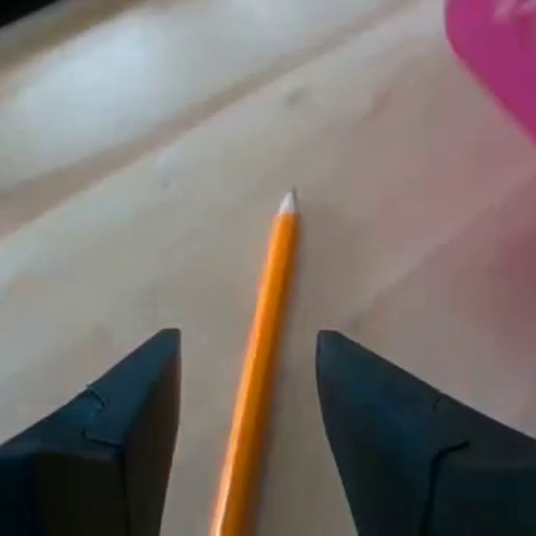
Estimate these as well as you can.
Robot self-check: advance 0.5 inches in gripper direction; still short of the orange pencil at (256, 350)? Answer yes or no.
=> Yes
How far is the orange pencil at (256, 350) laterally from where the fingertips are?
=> Right 0.1 inches
